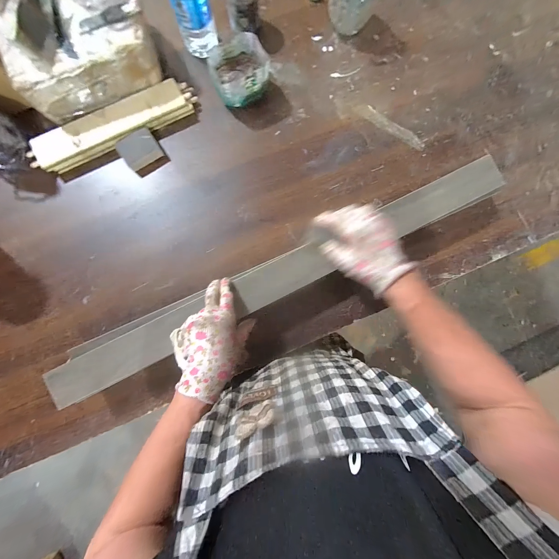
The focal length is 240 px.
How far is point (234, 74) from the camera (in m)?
0.43
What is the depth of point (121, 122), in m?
0.45
